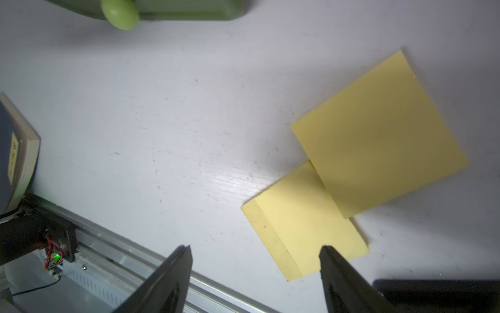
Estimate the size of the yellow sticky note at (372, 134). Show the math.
Physical size ≈ 7.7 cm
Edges: (345, 88), (407, 192)
Size in the image = √((407 - 345)² + (192 - 88)²) = 121 px
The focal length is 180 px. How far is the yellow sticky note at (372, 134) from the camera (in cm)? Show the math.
Depth = focal length · physical size / size in the image = 180 · 7.7 / 121 = 11.5 cm
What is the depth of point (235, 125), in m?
0.158
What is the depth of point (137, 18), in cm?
14.3
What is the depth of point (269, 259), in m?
0.170
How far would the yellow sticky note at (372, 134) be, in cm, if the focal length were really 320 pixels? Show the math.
Depth = focal length · physical size / size in the image = 320 · 7.7 / 121 = 20.4 cm
